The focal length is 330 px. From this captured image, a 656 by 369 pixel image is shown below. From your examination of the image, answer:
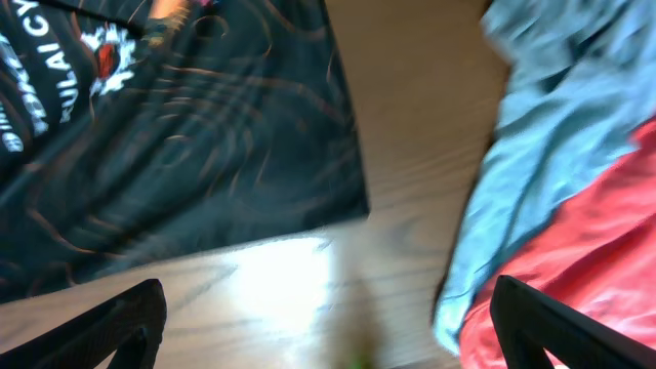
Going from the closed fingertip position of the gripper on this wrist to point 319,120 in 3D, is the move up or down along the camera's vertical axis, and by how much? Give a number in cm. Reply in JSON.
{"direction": "up", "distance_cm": 8.2}

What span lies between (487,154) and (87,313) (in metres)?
0.27

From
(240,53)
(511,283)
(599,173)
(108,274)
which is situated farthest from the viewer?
(108,274)

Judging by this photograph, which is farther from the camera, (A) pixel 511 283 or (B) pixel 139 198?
(B) pixel 139 198

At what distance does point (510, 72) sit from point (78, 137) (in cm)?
32.9

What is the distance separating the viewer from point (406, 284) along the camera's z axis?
30.8 centimetres

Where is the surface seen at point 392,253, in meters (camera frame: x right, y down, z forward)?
(0.060, 0.063, 0.296)

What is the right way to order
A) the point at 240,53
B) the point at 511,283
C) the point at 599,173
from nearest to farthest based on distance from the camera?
the point at 511,283 → the point at 240,53 → the point at 599,173

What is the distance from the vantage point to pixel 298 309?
1.019 feet

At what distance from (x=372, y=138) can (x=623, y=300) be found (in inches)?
11.75

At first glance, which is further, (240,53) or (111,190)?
(111,190)

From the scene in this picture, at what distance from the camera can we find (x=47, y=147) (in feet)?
0.81

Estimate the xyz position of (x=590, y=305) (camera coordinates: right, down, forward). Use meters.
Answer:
(0.257, 0.119, 0.318)

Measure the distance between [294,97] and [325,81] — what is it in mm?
26

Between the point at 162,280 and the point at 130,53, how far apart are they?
7.36 inches

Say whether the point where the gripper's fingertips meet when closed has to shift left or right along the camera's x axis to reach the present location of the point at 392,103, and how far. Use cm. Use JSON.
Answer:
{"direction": "right", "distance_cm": 5.1}

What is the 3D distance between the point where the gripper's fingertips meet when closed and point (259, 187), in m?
0.18

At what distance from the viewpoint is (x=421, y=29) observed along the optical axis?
236 mm

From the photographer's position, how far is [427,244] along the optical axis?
0.29 m

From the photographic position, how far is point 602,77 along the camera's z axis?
223 millimetres

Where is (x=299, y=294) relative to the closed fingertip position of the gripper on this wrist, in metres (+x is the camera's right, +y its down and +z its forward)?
(-0.023, 0.068, 0.210)

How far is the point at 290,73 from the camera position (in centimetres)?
24.1

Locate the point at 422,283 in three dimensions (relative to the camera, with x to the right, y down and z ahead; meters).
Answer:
(0.091, 0.093, 0.308)

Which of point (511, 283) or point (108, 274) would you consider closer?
point (511, 283)

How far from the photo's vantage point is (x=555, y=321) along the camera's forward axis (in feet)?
0.23

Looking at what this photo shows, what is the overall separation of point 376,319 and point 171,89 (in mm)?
268

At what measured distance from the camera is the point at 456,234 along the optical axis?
293mm
